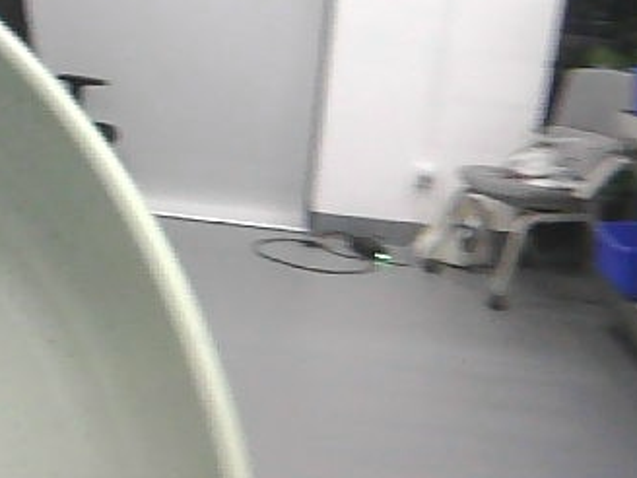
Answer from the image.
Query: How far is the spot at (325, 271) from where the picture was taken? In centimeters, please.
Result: 368.3 cm
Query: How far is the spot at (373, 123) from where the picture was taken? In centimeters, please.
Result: 401.4 cm
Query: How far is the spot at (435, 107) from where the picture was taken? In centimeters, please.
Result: 396.4 cm
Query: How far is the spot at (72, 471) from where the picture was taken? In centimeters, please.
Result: 14.6 cm
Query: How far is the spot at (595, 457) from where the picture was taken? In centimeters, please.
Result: 237.0 cm
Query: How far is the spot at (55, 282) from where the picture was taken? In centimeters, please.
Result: 14.6 cm
